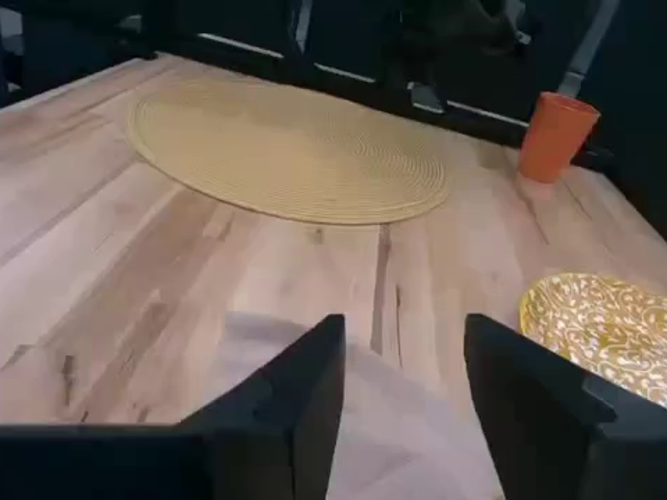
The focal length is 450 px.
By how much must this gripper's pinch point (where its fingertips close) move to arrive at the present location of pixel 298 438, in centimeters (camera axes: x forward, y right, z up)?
(-4.9, -2.2, -0.6)

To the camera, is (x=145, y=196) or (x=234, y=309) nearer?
(x=234, y=309)

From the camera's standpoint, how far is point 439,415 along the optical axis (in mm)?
247

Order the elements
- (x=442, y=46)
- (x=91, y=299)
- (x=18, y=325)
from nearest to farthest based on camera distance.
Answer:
(x=18, y=325), (x=91, y=299), (x=442, y=46)

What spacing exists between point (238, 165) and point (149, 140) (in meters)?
0.087

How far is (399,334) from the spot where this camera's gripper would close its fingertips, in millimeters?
192

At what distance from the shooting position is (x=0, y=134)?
390mm

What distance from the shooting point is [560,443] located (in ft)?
0.205

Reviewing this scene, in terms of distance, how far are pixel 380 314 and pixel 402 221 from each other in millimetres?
138

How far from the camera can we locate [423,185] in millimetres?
496

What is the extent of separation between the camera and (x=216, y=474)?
3.6cm

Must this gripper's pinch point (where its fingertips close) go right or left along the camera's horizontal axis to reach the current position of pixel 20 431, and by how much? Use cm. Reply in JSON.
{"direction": "left", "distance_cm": 4.1}

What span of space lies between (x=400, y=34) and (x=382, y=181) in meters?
0.284

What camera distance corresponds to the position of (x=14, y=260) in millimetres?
276

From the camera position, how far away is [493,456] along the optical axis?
8.6 centimetres

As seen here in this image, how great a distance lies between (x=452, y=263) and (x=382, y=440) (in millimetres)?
191

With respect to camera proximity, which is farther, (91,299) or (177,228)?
(177,228)

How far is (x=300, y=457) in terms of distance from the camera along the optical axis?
61mm

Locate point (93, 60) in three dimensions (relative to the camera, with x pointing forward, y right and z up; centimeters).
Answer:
(61.6, -31.8, 25.3)

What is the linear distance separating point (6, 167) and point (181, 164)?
127 mm

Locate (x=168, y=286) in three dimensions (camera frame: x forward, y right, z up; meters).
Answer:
(0.285, -0.101, -0.023)

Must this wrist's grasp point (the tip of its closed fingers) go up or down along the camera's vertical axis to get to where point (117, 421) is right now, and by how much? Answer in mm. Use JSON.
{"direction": "down", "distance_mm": 59}

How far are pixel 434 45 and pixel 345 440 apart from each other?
59.2 cm

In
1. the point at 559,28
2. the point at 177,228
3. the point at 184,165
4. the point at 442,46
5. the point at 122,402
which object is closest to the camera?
the point at 122,402

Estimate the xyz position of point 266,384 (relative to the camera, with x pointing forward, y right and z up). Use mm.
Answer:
(69, -10, -20)

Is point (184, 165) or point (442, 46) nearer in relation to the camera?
point (184, 165)

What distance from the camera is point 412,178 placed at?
0.503m
